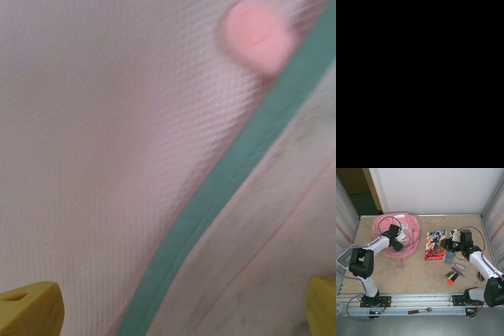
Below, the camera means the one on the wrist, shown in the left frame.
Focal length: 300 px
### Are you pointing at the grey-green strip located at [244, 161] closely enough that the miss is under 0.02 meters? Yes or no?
no

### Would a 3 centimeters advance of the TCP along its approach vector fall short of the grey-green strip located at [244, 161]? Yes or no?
no

